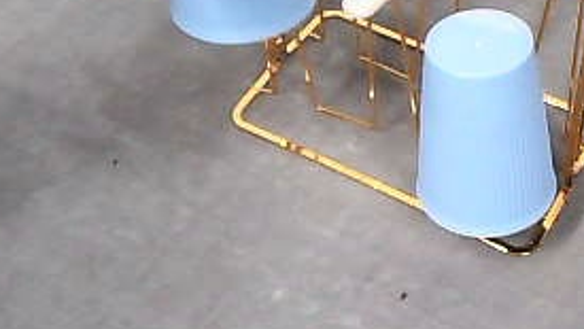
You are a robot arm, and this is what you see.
Query: Measure longest side of the blue cup at column 485, row 162. Use cm.
Result: 12.5 cm.
Query: I'm wondering whether the blue cup at column 485, row 162 is less wide than 11 cm. Answer yes or no.
Result: Yes.
